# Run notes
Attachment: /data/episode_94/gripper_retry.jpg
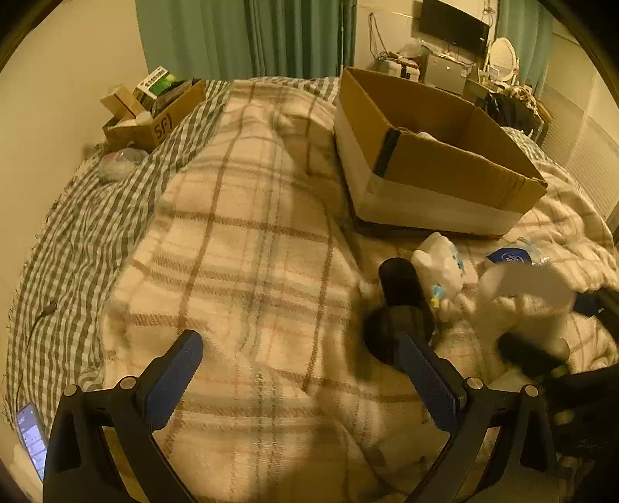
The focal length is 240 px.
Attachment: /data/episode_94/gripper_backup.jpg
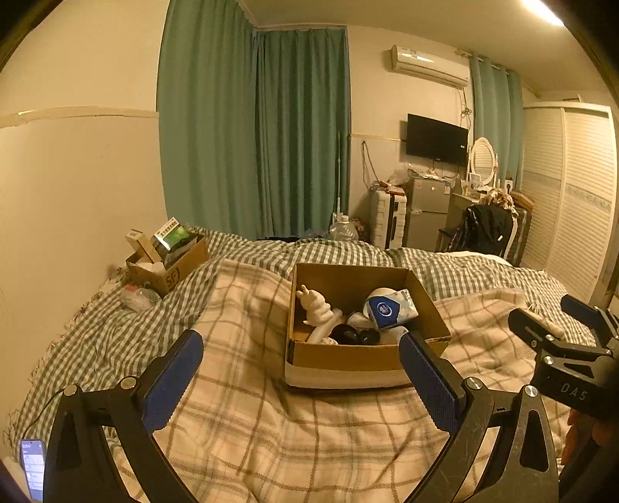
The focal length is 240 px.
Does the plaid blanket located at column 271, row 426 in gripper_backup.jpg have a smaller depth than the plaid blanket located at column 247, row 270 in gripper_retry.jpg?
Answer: No.
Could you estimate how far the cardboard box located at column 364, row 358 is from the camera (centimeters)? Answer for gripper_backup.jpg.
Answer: 25.4 centimetres.
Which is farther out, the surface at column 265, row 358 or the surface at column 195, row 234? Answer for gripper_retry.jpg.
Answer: The surface at column 195, row 234.
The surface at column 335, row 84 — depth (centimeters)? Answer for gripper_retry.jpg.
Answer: 37.4 centimetres.
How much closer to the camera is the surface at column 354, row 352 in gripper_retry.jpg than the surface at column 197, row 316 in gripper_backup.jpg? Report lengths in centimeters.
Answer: 24.1 centimetres.
